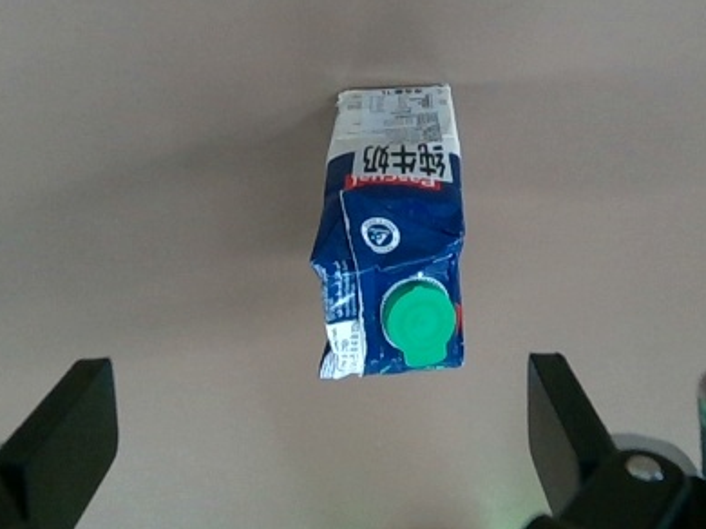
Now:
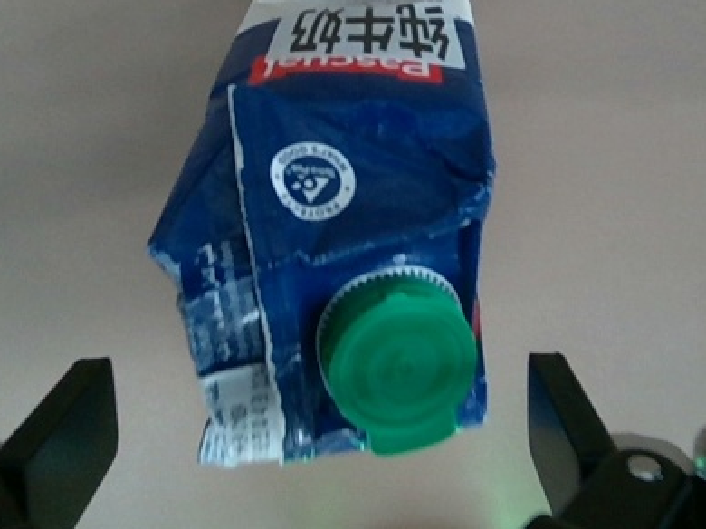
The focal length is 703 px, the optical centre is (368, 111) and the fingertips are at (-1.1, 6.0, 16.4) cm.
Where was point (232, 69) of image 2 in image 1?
[334, 180]
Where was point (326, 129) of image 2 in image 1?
[385, 212]
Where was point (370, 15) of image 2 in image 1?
[403, 151]
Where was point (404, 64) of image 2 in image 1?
[422, 180]
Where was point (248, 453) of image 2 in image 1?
[347, 367]
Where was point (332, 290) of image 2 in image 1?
[389, 286]
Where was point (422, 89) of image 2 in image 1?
[430, 193]
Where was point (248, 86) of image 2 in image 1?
[347, 190]
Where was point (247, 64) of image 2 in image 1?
[342, 178]
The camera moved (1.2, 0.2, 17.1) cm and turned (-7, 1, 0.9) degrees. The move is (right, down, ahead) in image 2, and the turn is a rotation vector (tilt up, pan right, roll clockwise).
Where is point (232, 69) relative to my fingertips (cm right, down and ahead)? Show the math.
Same point in image 1: (334, 180)
Lens distortion: small
With the camera's turn undone = (334, 180) rotated by (7, -1, -0.9) degrees = (322, 95)
Shift in x = 322 - 232 = 90 px
Pixels from centre = 322 - 368 = -46 px
Depth = (focal length * move right - pixels from centre * move ahead) / shift = (703 * 1.2 - (-46) * 17.1) / 90 = (843.6 - (-786.6)) / 90 = 1630.2 / 90 = 18.1 cm
Right of the camera = (x - centre x) * depth / focal length = (232 - 368) * 18.1 / 703 = -3.5 cm
Down from the camera = (y - centre y) * depth / focal length = (69 - 111) * 18.1 / 703 = -1.1 cm
From the fingertips = (right, down, depth) - fingertips = (-3.5, -1.1, 18.1) - (-1.1, 6.0, 16.4) = (-2.4, -7.1, 1.7) cm
Would closing now pinch that exact spot? no
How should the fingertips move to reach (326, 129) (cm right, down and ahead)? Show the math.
Same point in image 1: (385, 212)
Lens distortion: small
With the camera's turn undone = (385, 212) rotated by (7, -1, -0.9) degrees = (374, 125)
Shift in x = 374 - 326 = 48 px
Pixels from centre = 374 - 368 = 6 px
Depth = (focal length * move right - pixels from centre * move ahead) / shift = (703 * 1.2 - 6 * 17.1) / 48 = (843.6 - 102.6) / 48 = 741 / 48 = 15.4 cm
Right of the camera = (x - centre x) * depth / focal length = (326 - 368) * 15.4 / 703 = -0.9 cm
Down from the camera = (y - centre y) * depth / focal length = (129 - 111) * 15.4 / 703 = 0.4 cm
From the fingertips = (right, down, depth) - fingertips = (-0.9, 0.4, 15.4) - (-1.1, 6.0, 16.4) = (0.2, -5.6, -1.0) cm
Would closing now pinch that exact spot? no
